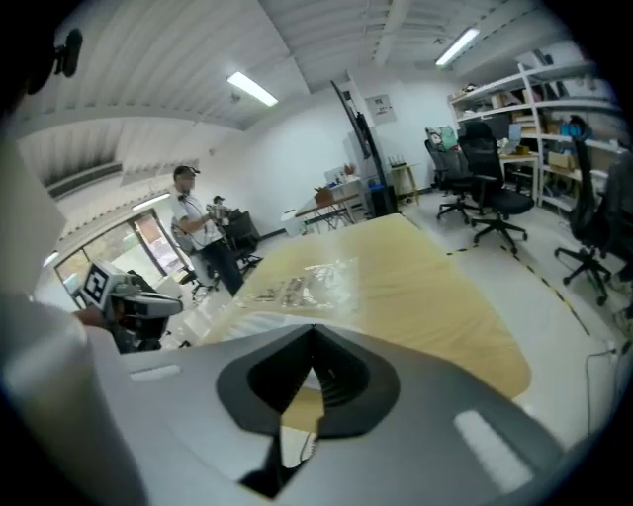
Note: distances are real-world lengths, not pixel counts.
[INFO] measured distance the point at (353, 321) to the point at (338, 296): 7cm
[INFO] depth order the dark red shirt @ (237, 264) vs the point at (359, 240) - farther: not in frame
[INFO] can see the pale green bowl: no
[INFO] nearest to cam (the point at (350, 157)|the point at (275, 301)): the point at (275, 301)
